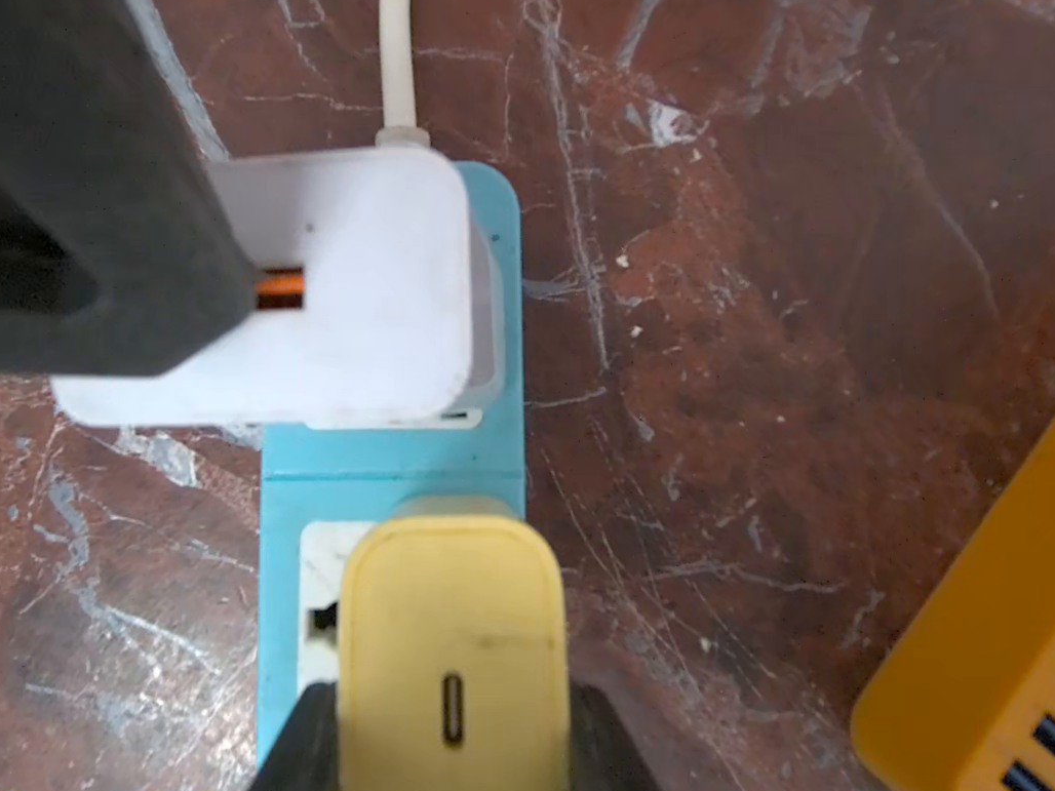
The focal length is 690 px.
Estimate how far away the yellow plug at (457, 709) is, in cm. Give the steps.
Real size ≈ 2.7 cm
Edge pixels: (338, 713), (568, 707)
Size in the image = √((568 − 338)² + (713 − 707)²) = 230 px
Distance = focal length × real size ÷ size in the image = 690 × 2.7 ÷ 230 = 8.1 cm
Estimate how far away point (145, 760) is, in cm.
15.1
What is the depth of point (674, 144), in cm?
16.5
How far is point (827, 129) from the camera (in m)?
0.164
